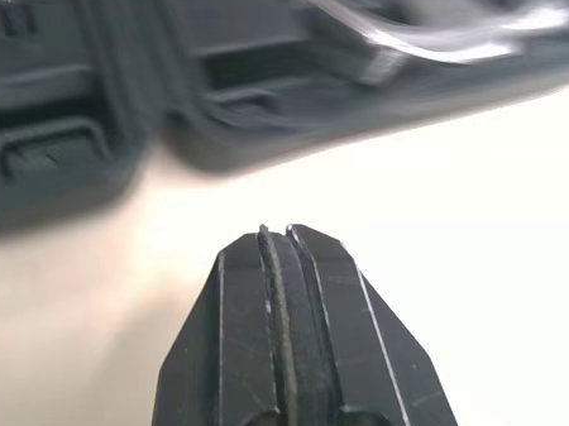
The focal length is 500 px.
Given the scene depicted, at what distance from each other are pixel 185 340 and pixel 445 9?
164 millimetres

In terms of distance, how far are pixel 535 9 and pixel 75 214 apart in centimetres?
19.0

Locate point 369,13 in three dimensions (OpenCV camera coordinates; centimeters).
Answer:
(2.9, -6.9, 17.1)

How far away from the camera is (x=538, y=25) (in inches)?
7.78

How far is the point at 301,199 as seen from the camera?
16.4cm

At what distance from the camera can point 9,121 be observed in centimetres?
13.2

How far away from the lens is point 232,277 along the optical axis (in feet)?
0.242

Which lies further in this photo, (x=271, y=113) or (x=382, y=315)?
(x=271, y=113)

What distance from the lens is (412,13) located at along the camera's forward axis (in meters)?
0.177

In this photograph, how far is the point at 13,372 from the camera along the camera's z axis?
0.123 metres

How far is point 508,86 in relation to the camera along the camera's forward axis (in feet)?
0.610

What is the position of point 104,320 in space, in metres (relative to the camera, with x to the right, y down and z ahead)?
(-0.049, 0.029, 0.133)

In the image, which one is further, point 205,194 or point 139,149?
point 205,194

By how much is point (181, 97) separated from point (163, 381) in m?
0.093

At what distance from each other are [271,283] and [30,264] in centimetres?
9.0

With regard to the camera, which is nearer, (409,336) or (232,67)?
(409,336)

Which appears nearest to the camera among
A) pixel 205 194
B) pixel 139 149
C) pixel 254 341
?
pixel 254 341

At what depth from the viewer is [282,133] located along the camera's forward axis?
14.3 centimetres

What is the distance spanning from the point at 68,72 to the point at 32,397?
0.089 m

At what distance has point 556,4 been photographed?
206 millimetres

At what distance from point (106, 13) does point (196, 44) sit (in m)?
0.028

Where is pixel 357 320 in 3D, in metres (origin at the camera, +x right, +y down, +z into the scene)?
(0.010, 0.014, 0.068)

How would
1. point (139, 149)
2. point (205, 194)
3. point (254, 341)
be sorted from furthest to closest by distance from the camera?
point (205, 194) > point (139, 149) > point (254, 341)
